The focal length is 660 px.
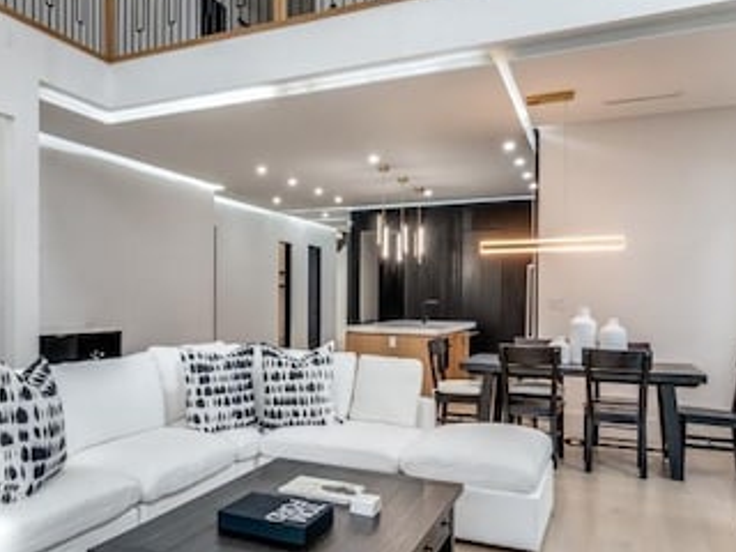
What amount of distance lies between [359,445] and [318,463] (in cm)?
33

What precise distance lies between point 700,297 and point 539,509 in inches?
138

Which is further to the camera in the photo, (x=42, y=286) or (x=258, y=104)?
(x=42, y=286)

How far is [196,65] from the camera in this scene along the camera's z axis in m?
5.12

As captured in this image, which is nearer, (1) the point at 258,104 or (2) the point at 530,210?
(1) the point at 258,104

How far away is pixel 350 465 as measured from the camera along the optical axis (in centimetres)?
331

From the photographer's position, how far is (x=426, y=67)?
4.68 m

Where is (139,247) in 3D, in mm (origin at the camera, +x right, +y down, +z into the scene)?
(-2741, -335, 7545)

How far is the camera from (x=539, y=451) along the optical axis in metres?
3.36

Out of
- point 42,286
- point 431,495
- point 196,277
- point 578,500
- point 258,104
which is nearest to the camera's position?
point 431,495

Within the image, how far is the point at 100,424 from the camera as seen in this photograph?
309 cm

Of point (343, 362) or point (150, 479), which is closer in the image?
point (150, 479)

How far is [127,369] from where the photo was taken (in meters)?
3.44

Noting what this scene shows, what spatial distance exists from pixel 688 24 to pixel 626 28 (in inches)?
12.4

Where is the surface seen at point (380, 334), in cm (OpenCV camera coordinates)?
(9, 69, 776)

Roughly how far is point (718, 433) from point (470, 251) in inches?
196

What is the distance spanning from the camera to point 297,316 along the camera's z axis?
12671 mm

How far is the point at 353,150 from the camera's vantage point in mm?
6758

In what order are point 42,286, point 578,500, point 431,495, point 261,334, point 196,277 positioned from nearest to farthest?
point 431,495, point 578,500, point 42,286, point 196,277, point 261,334

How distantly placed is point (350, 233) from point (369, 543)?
9054 mm

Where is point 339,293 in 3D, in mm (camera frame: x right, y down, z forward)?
(-696, 381, 13922)

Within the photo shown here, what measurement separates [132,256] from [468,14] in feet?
15.6

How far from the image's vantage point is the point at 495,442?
3.37 metres
